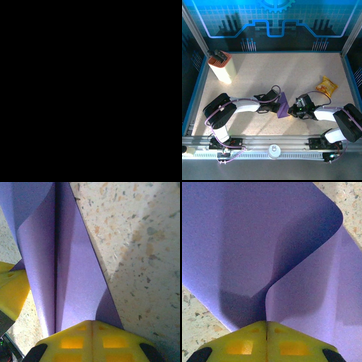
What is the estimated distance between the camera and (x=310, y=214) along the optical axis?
0.342 ft

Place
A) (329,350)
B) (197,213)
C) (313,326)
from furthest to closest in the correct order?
(313,326) > (197,213) > (329,350)

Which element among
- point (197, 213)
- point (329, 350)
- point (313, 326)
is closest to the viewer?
point (329, 350)

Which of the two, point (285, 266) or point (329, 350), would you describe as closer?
point (329, 350)

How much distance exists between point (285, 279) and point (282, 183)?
57 millimetres

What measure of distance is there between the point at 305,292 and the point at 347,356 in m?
0.056

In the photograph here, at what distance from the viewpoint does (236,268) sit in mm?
91

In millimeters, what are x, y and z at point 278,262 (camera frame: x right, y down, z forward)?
(4, -5, 98)

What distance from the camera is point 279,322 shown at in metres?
0.099

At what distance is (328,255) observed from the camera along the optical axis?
10.8cm

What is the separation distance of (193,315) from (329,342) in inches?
3.33

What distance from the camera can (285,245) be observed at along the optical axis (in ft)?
0.326

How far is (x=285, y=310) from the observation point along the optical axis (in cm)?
9.9

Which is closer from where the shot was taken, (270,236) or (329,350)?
(329,350)

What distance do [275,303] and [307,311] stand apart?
21 mm

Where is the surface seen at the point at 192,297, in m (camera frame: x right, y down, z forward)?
(-0.041, 0.013, 0.085)

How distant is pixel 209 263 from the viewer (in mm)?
87

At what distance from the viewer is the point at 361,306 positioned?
119mm

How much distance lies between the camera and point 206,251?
0.283ft

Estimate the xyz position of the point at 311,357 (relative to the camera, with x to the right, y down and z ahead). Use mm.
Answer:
(13, 29, 59)

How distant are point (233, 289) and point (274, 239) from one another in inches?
1.42

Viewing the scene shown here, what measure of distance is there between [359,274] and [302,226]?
0.172ft

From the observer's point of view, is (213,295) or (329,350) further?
(213,295)
